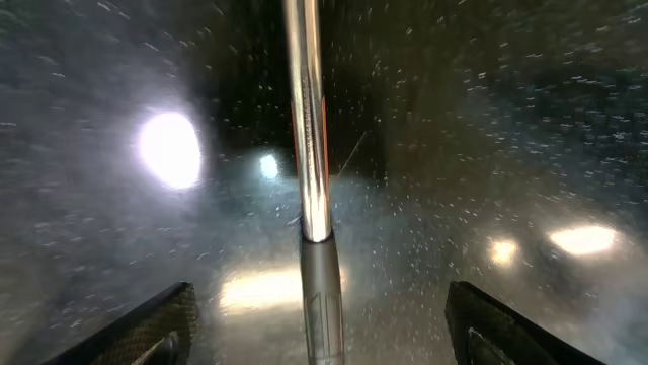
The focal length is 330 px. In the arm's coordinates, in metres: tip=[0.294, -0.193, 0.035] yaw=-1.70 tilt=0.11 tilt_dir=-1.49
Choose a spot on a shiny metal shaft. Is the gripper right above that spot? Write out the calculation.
Shiny metal shaft: pixel (320, 219)
Spot straight below the gripper: (317, 243)
Offset right in the picture ≈ 0.001 m
Offset up in the picture ≈ 0.009 m
Picture right, in the arm's axes = (cos(yaw), sin(yaw)) = (cos(-1.70), sin(-1.70)) = (-0.129, -0.992)
Picture up, in the arm's axes = (-sin(yaw), cos(yaw)) = (0.992, -0.129)
Move = offset right × picture right + offset up × picture up = 0.001 × (-0.129, -0.992) + 0.009 × (0.992, -0.129) = (0.009, -0.002) m
New position = tip + move = (0.294, -0.193) + (0.009, -0.002) = (0.303, -0.195) m
Length of the move = √(0.009² + (-0.002)²) = 0.009 m
Lined up (within 0.02 m)? 0.009 < 0.02, so yes
